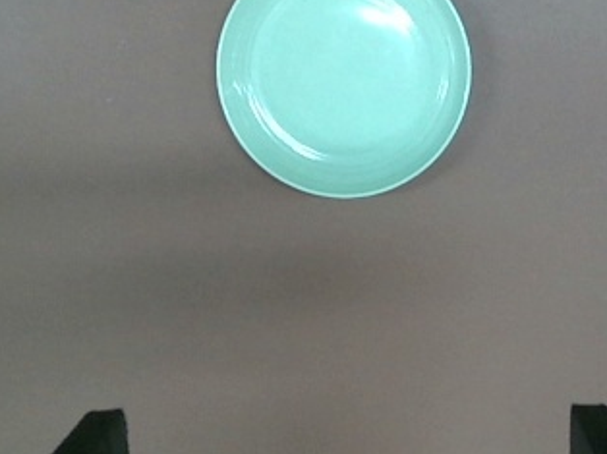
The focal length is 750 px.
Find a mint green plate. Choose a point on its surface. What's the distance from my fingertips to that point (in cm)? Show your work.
Where the fingertips would meet: pixel (349, 420), depth ≈ 16.4 cm
Mint green plate: pixel (345, 58), depth ≈ 60.2 cm
Ahead = object depth - fingertip depth = 60.2 - 16.4 = 43.8 cm
Right of the fingertips ≈ -3.2 cm
Down from the fingertips ≈ -13.1 cm
Straight-line distance = √(ahead² + right² + down²) = √(43.8² + (-3.2)² + (-13.1)²) = 45.8 cm
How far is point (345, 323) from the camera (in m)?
0.637
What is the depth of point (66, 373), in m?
0.652
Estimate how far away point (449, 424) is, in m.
0.648
